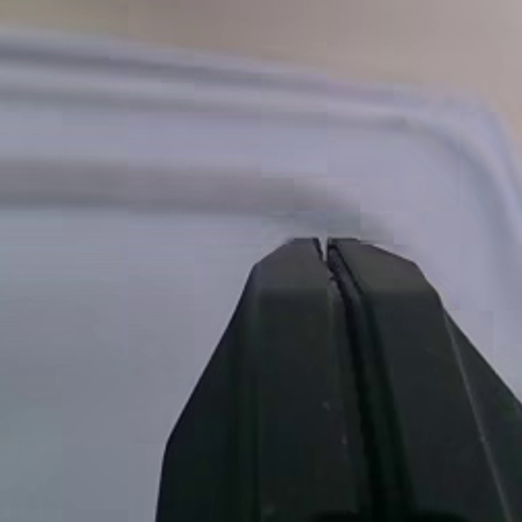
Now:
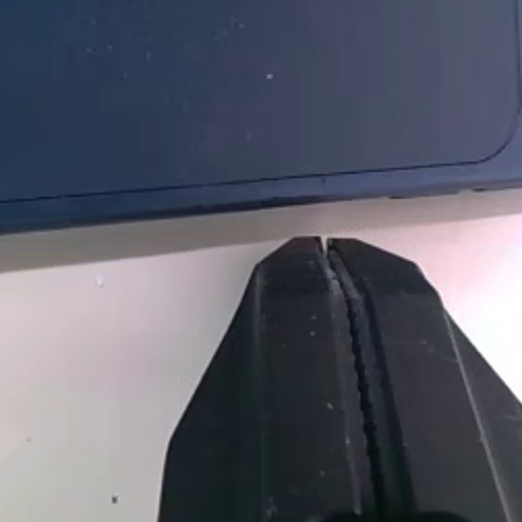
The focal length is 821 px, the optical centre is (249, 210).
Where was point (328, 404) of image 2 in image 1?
on the gripper
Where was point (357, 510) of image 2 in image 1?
on the gripper
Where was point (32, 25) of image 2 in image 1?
out of view
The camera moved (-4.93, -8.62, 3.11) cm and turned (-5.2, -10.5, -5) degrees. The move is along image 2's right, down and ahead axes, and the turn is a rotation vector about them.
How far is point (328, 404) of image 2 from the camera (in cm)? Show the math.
In image 1: it moves with the camera, so can't triangulate
Estimated depth ≈ 6.3 cm
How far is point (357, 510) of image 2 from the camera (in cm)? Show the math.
In image 1: it moves with the camera, so can't triangulate
Estimated depth ≈ 5.6 cm
